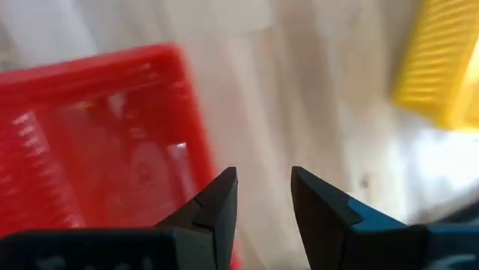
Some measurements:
**Question:** How far does the red basket near 96,143 sit from the point at 353,195 (cm)? A rough figure will do. Write numbers in words.
**Answer:** Twenty-four centimetres

**Question:** How far does the point at 362,44 sit from the point at 137,167 (cm)? A rough figure will do. Write numbers in words.
**Answer:** Twenty-one centimetres

**Question:** How far does the point at 372,235 sit from the point at 449,209 (cm)? A rough figure will do. Write numbers in words.
**Answer:** Thirty-two centimetres

**Question:** How far does the point at 306,149 sit from the point at 438,207 (cm)? A rough figure will do. Write numbers in words.
**Answer:** Nineteen centimetres

**Question:** Which would the camera see as farther away: the point at 362,44 or the red basket near 96,143?
**Answer:** The point at 362,44

